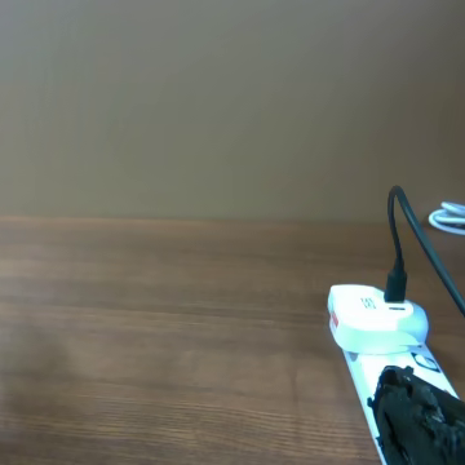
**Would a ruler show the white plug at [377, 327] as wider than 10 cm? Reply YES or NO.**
NO.

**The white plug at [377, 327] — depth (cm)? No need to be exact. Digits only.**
33

